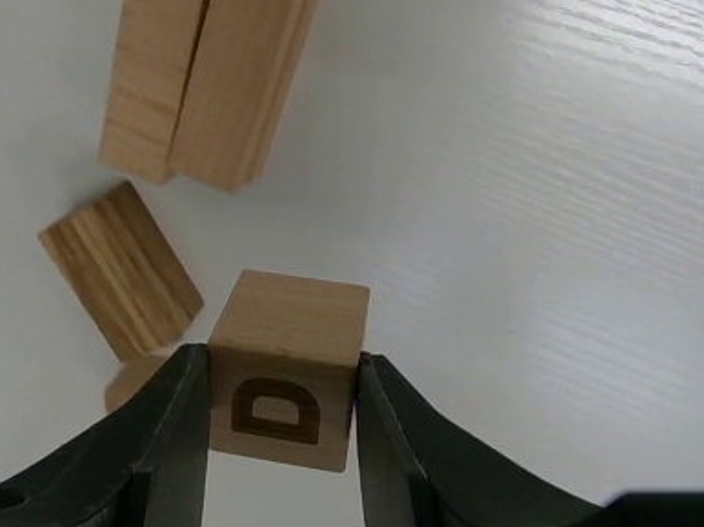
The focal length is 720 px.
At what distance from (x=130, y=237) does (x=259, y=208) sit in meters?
0.05

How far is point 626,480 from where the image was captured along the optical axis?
29.3 centimetres

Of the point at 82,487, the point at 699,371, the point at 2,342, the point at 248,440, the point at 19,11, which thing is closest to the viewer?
the point at 82,487

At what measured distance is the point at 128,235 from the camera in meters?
0.26

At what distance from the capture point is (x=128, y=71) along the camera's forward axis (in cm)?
22.2

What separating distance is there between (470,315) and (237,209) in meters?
0.10

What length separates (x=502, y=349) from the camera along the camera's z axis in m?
0.28

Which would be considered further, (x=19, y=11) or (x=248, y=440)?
(x=19, y=11)

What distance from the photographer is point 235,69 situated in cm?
21.8

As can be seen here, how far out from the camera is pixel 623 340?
10.48 inches

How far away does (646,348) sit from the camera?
0.27 m

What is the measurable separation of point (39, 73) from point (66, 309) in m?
0.10

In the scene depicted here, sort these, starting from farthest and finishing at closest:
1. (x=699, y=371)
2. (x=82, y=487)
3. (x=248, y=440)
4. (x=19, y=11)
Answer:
1. (x=699, y=371)
2. (x=19, y=11)
3. (x=248, y=440)
4. (x=82, y=487)

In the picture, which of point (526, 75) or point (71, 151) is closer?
point (526, 75)

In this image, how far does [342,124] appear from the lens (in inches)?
9.72

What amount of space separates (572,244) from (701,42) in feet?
0.24

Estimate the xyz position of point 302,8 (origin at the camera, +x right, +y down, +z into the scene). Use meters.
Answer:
(-0.015, -0.079, 0.220)

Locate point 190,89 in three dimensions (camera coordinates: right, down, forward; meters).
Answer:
(-0.051, -0.055, 0.222)

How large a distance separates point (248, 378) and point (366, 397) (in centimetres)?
3.5

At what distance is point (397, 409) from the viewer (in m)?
0.10

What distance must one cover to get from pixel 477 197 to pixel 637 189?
2.02 inches

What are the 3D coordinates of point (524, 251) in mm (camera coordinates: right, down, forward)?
(60, -4, 257)
